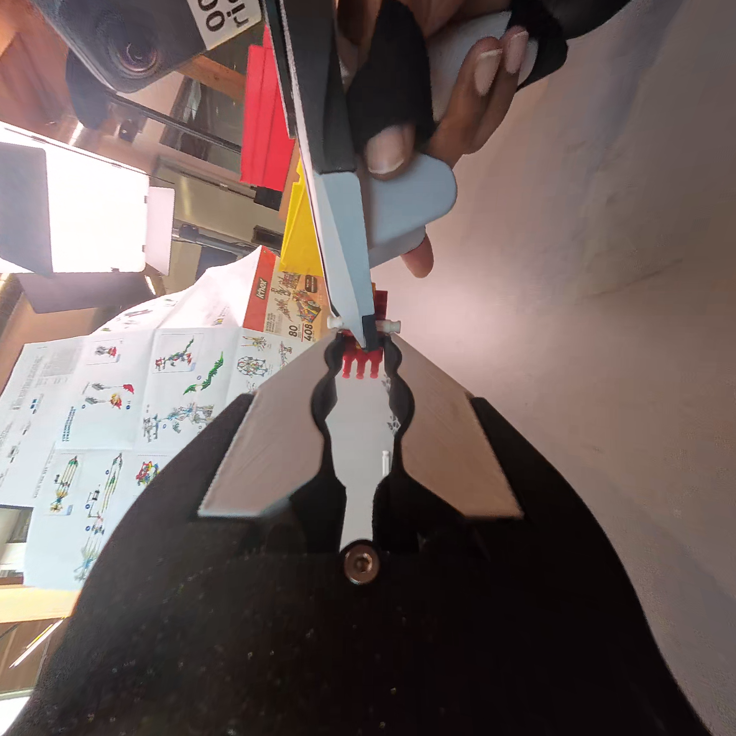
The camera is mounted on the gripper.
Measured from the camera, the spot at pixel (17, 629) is 3101 mm away.
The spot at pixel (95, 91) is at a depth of 1804 mm.
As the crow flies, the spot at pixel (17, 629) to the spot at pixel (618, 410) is 5368 mm.
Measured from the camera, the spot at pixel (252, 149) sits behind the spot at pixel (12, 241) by 225 mm.
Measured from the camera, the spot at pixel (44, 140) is 453 mm away.
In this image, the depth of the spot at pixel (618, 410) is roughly 119 mm.
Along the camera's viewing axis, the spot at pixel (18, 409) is 538 mm out.
